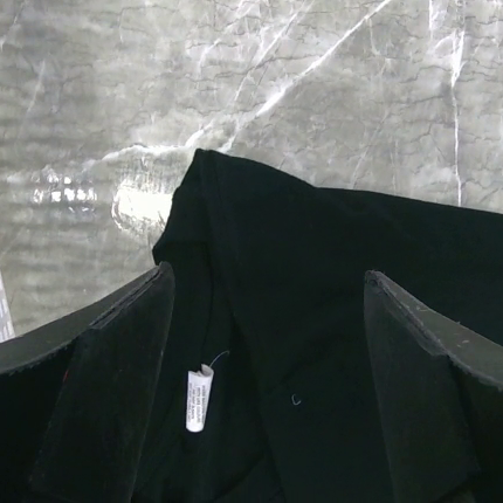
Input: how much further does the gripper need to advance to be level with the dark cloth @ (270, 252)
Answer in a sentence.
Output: The along-axis distance from the fingertips to the dark cloth @ (270, 252) works out to 2.3 in.
